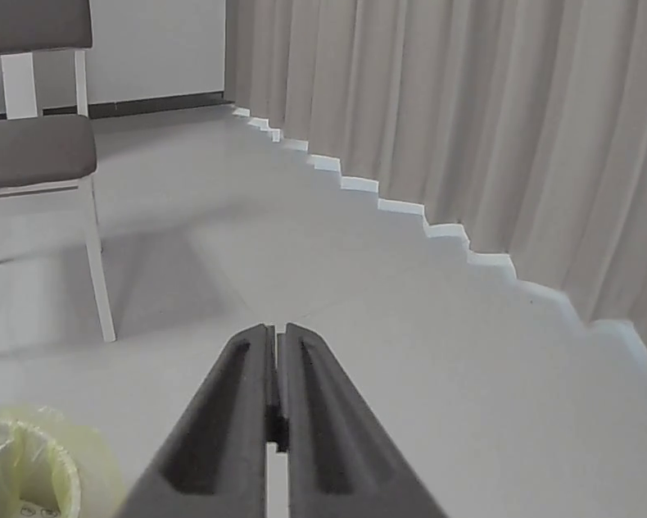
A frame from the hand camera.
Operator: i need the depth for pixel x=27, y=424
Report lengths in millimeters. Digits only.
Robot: 482
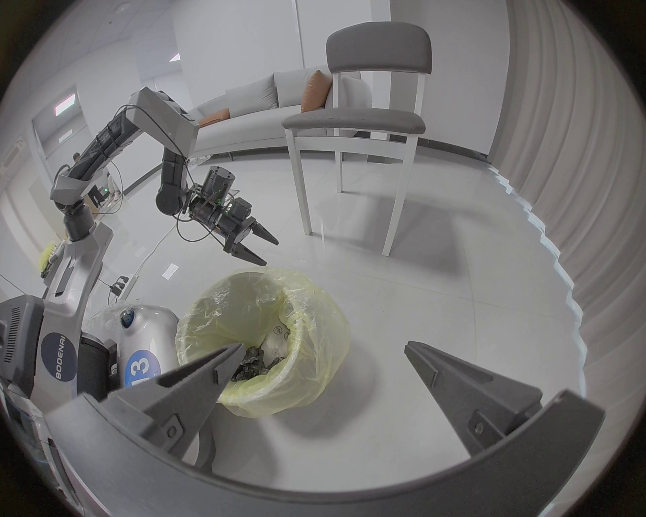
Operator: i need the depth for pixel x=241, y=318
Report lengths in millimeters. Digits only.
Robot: 307
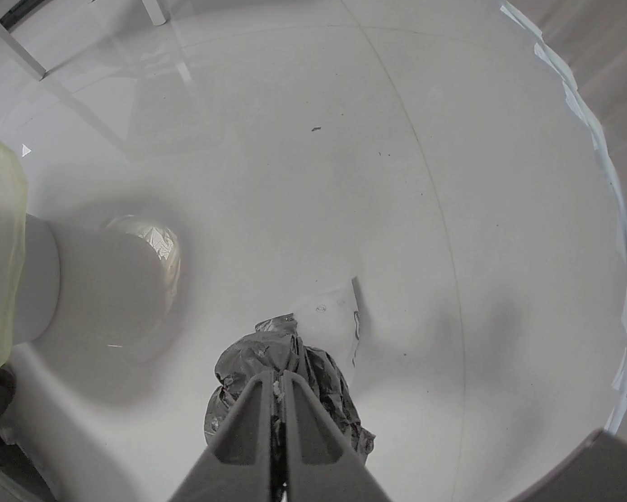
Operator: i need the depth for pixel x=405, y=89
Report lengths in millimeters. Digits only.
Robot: 278
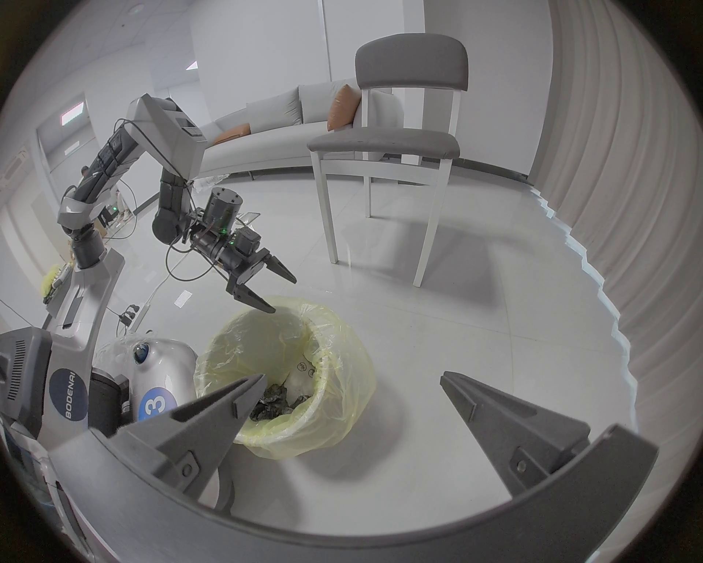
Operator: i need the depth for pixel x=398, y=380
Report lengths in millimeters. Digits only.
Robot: 449
